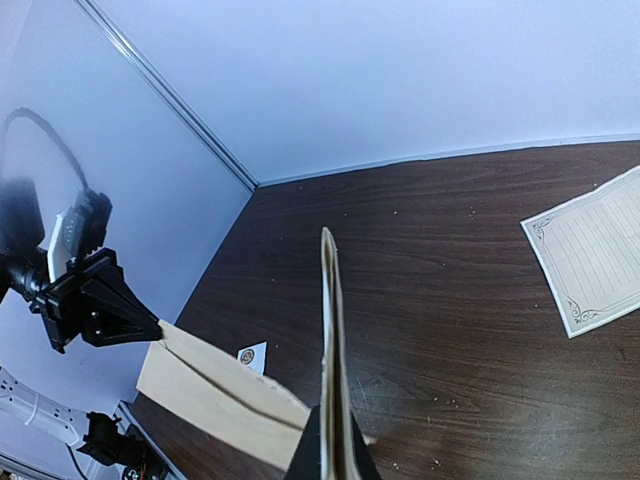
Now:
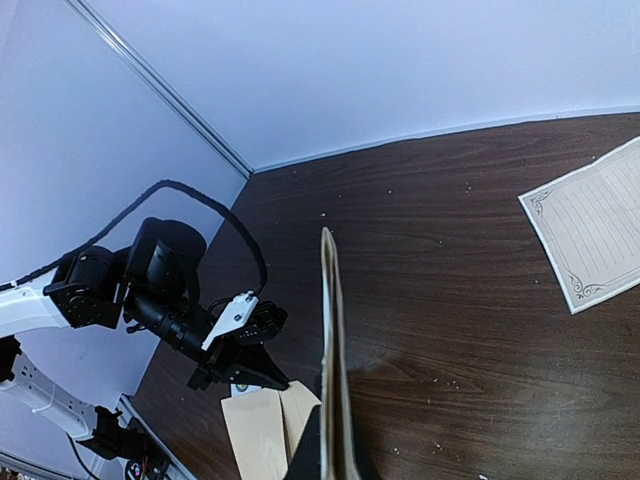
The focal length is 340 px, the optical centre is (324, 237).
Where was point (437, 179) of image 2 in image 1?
[442, 202]
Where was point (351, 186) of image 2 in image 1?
[356, 205]
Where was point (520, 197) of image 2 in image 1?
[522, 222]
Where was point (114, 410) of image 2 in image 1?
[113, 416]
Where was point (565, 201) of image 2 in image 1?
[566, 228]
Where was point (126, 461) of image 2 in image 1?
[123, 467]
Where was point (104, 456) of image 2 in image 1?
[103, 462]
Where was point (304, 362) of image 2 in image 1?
[305, 378]
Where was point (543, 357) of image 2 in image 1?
[540, 379]
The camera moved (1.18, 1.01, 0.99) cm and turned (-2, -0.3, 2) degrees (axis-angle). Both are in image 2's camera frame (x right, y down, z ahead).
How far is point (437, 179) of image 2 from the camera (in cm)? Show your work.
Same point in image 1: (442, 202)
Lens distortion: small
Without the rotation = (442, 202) rotated by (2, 0.3, -2) degrees = (443, 186)
Parallax in y = 186 − 179 = 7 px, too small to triangulate
Estimated depth ≈ 52.7 cm
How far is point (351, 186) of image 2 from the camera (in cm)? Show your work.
Same point in image 1: (356, 205)
Lens distortion: small
Without the rotation = (356, 205) rotated by (2, 0.3, -2) degrees = (357, 192)
Parallax in x = 357 − 351 = 6 px, too small to triangulate
Estimated depth ≈ 64.6 cm
